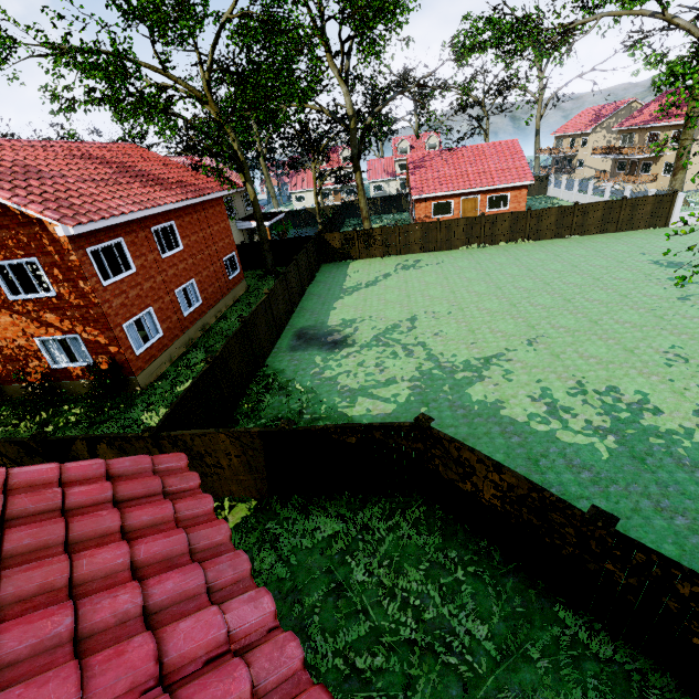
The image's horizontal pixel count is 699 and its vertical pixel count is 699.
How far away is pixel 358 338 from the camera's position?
16.7m

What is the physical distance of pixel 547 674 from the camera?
5584 millimetres

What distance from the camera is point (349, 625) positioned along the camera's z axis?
6509 millimetres

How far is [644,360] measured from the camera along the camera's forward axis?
12397 millimetres

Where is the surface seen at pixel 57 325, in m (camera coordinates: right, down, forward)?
(-11.26, -0.94, 13.65)

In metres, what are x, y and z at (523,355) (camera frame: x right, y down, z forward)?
(6.75, 0.21, 13.69)

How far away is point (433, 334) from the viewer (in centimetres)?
1617

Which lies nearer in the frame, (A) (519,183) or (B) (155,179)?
(B) (155,179)

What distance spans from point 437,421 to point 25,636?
9.86m

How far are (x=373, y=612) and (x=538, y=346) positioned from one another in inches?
452

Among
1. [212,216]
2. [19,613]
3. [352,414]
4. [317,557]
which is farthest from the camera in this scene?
[212,216]

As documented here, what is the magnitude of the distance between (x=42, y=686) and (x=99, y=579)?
0.97 m

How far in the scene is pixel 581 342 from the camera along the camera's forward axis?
13.9 meters

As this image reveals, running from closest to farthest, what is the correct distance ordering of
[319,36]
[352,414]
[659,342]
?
[352,414], [659,342], [319,36]

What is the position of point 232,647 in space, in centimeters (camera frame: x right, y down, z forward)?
(-102, 259, 308)

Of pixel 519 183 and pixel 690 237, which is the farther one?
pixel 519 183

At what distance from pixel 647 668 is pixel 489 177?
112 ft

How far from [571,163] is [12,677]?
76680 mm

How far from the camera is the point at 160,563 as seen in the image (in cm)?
366

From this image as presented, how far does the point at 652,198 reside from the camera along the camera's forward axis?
25459 mm

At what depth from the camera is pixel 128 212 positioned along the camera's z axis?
13.9 m

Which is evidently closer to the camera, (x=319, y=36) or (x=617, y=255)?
(x=617, y=255)

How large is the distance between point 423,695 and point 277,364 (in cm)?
1182
